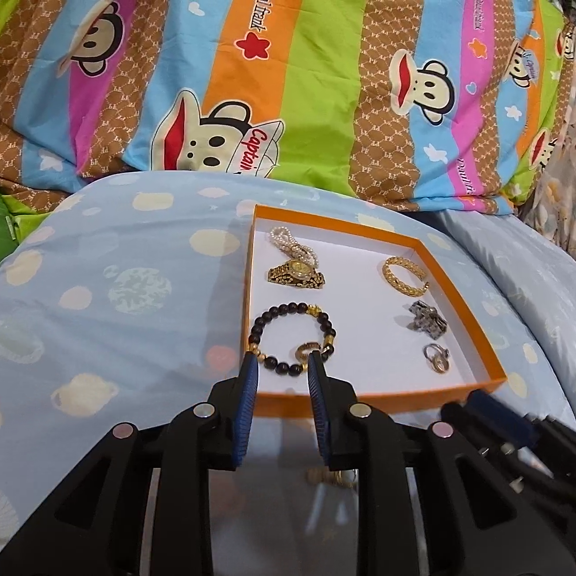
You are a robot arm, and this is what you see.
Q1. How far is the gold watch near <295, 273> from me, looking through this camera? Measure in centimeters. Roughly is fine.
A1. About 22 cm.

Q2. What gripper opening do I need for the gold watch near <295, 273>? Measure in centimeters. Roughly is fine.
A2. Approximately 2 cm.

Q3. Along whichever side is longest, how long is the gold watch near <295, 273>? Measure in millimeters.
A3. I make the gold watch near <295, 273> about 46 mm.

